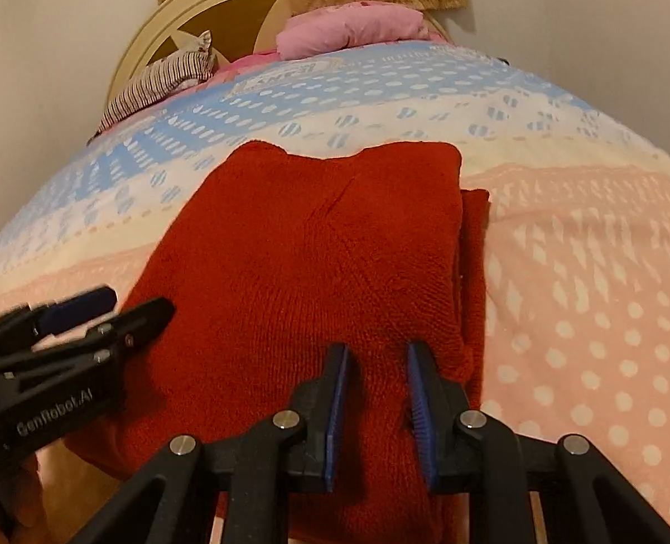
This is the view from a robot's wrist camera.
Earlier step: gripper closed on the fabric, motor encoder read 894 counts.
How far off is the spot at x=255, y=179 from the red knitted sweater seen at x=318, y=283? Tell me briefly. Somewhere around 12.2 centimetres.
the depth at the spot at x=160, y=404? Answer in a sentence. It's about 12.6 centimetres away.
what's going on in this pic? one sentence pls Black gripper jaws are around a folded red knit garment on a bed with a pink, white and blue patterned cover and pillows at the far end.
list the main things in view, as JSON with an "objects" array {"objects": ["folded red knit garment", "bed", "patterned bedspread", "pink pillow", "striped pillow", "headboard", "black gripper jaws", "wall"]}
Looking at this photo, what's the depth of the red knitted sweater seen at x=318, y=283? Answer in a sentence. It's about 13.5 centimetres away.
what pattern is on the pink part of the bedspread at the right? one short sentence It has white polka dots, with irregular white marks further up.
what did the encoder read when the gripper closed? 894 counts
Which object lies further away from the lens, the spot at x=84, y=228 or the spot at x=457, y=27? Answer in a sentence. It would be the spot at x=457, y=27.
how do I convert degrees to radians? Multiply the degrees by pi and divide by 180.
